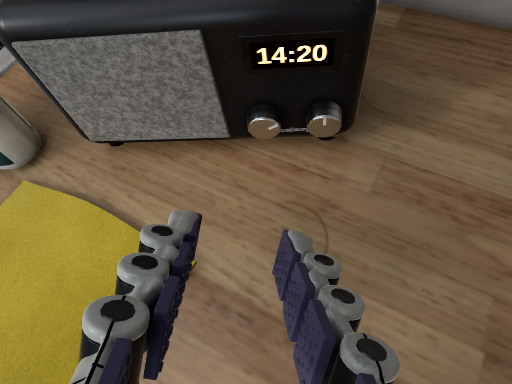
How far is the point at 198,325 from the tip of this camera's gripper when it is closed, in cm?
15.2

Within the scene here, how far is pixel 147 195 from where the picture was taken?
0.34m

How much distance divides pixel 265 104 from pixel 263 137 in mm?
27

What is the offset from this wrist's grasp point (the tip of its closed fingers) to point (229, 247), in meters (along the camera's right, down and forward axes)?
(-0.015, 0.017, 0.157)

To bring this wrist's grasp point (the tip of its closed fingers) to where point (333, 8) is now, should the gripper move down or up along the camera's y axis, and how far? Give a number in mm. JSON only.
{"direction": "up", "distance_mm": 137}

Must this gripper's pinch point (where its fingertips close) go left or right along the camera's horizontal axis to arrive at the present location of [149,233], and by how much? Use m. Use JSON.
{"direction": "left", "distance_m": 0.030}

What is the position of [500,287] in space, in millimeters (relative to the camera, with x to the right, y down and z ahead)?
(177, 69, 266)

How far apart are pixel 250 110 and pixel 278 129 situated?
0.03m

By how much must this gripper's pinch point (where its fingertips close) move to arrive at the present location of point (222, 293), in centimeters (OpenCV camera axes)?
(-1.9, 5.0, 13.9)

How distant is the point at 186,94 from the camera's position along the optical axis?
278 mm

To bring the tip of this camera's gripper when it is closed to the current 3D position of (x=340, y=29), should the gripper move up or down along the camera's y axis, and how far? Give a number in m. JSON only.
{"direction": "up", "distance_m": 0.129}

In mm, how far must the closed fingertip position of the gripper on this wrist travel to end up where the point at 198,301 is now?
154

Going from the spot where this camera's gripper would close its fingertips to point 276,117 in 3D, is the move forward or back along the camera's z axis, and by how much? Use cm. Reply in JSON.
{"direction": "forward", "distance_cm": 13.6}

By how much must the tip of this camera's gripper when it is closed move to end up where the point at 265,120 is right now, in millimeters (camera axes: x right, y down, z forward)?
(14, -83, 132)

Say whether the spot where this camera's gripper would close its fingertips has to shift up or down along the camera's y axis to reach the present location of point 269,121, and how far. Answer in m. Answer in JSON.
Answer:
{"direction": "up", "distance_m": 0.083}

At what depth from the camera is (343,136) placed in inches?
13.59

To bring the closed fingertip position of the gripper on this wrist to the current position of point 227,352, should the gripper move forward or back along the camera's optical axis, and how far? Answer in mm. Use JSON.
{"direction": "forward", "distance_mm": 118}

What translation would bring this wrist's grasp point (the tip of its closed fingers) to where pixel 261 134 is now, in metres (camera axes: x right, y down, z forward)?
(0.011, -0.075, 0.147)

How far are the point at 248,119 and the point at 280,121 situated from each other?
0.03 metres

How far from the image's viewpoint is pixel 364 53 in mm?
247
